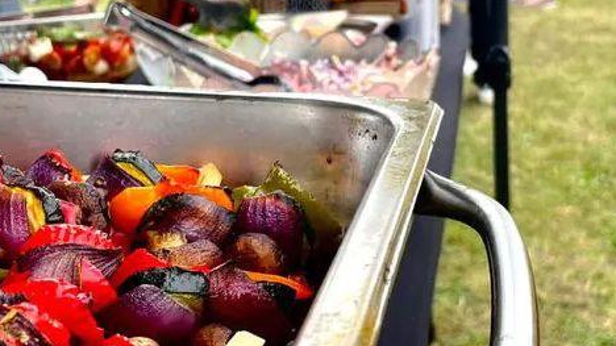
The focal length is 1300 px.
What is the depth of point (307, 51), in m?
1.814
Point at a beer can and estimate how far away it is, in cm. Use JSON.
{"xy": [420, 1], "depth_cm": 203.4}
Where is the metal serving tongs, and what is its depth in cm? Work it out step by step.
Position in the image: (190, 49)
Edges: (108, 9), (283, 90)
Apparent size = sqrt((283 - 108)**2 + (90 - 9)**2) = 193 px
True size ~ 22.1 cm
Distance = focal length * true size / apparent size = 1300 * 22.1 / 193 = 148.9 cm
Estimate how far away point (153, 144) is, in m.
1.128
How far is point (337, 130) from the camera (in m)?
1.064
